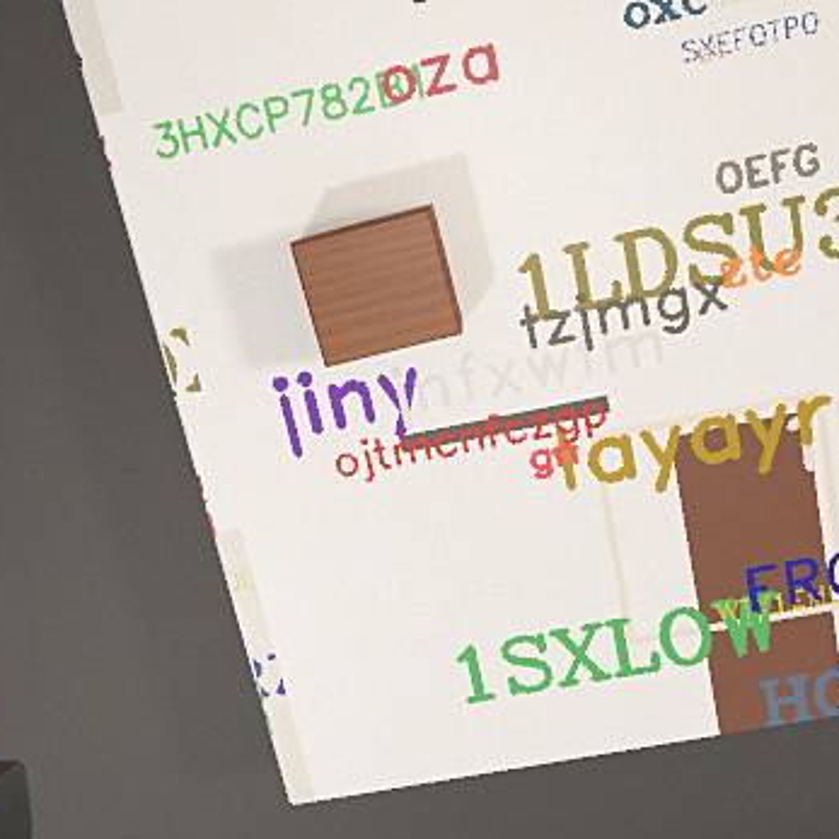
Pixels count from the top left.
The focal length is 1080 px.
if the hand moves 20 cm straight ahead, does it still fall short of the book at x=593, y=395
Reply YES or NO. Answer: NO.
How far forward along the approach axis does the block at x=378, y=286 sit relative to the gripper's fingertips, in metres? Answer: 0.118 m.
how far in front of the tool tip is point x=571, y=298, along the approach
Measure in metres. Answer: 0.130 m.
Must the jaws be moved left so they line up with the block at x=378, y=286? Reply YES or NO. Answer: YES.
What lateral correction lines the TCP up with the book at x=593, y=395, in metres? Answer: 0.032 m to the right.
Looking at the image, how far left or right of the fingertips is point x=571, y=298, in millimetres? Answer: 27 mm to the right.
